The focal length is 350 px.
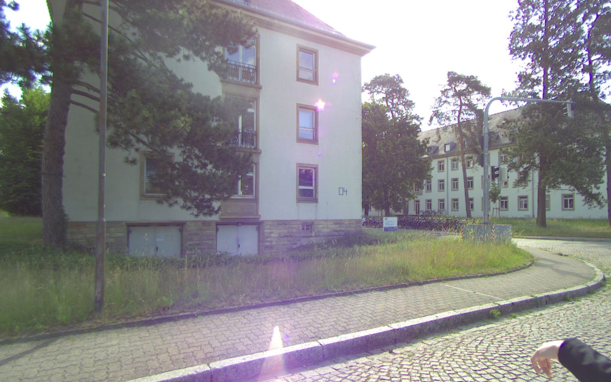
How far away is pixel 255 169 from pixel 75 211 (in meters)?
8.63

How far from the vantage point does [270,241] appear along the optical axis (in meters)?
19.9

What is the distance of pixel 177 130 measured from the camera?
817cm

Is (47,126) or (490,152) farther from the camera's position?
(490,152)

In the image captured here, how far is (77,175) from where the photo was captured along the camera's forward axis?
50.7 ft

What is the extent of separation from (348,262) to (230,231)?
1211 centimetres

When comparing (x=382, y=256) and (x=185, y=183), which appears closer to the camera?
(x=382, y=256)

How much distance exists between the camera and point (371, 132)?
37.6 meters

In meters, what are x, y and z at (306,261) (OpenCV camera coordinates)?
(0.03, 1.67, 8.57)

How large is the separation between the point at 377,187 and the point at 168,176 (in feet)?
88.8

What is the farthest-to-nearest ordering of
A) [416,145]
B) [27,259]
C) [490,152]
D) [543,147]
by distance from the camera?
1. [490,152]
2. [416,145]
3. [543,147]
4. [27,259]

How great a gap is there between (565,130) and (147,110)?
98.5 ft

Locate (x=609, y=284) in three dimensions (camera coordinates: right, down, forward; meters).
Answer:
(6.84, 2.01, 7.84)

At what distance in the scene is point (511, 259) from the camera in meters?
9.81

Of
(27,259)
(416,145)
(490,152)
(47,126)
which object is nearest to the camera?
(27,259)

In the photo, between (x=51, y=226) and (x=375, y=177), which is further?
(x=375, y=177)

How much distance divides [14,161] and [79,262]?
141ft

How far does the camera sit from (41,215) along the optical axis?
38.7ft

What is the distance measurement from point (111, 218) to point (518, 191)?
55.6m

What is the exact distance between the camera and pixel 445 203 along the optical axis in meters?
64.7

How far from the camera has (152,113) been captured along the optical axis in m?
7.99

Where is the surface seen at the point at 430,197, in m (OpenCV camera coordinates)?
(24.06, 1.20, 67.67)

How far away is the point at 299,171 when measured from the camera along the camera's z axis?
2462 cm
